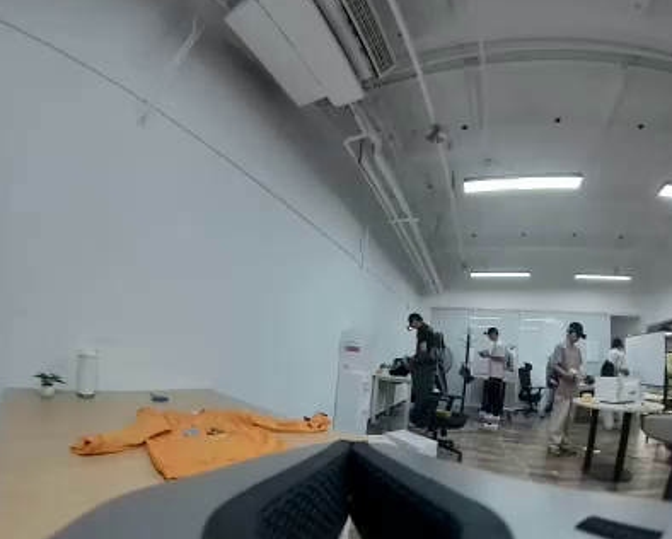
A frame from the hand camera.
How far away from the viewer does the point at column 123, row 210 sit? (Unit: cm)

about 100.3 centimetres

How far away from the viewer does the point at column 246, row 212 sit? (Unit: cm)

about 168.8 centimetres

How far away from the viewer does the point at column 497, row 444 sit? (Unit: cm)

about 246.3 centimetres

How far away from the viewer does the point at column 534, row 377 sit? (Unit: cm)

about 404.0 centimetres

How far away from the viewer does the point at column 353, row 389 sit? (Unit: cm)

about 245.4 centimetres

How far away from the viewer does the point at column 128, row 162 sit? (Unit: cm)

about 102.6 centimetres

